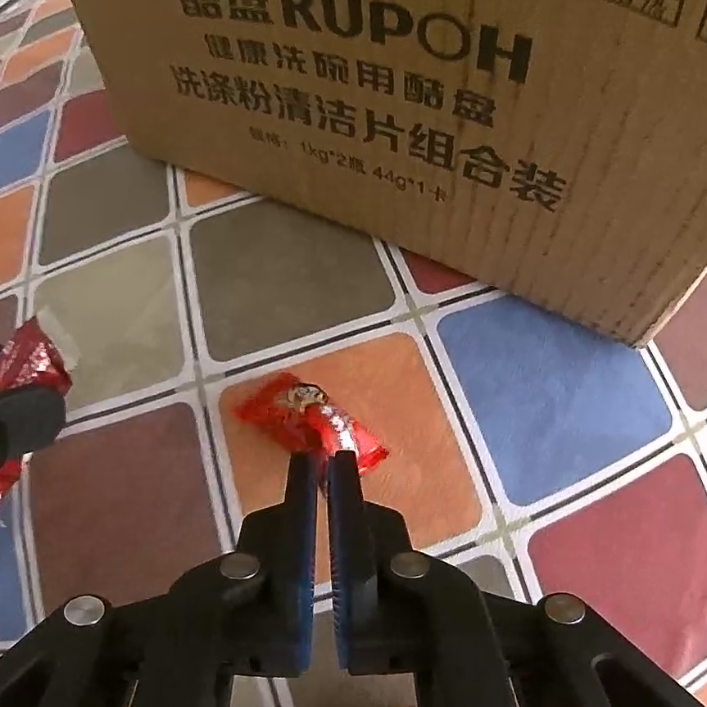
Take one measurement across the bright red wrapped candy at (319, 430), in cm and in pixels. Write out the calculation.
Real size: about 4.4 cm
Opposite edges: (255, 388), (375, 467)
Size in pixels = sqrt((375 - 255)^2 + (467 - 388)^2) = 144 px
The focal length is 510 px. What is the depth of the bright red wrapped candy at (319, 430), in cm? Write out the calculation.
Depth = focal length * real size / size in pixels = 510 * 4.4 / 144 = 15.6 cm
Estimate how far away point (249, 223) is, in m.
0.195
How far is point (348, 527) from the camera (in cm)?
8.6
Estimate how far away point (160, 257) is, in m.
0.193
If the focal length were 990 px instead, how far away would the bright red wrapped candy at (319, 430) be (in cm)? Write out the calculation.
Depth = focal length * real size / size in pixels = 990 * 4.4 / 144 = 30.2 cm
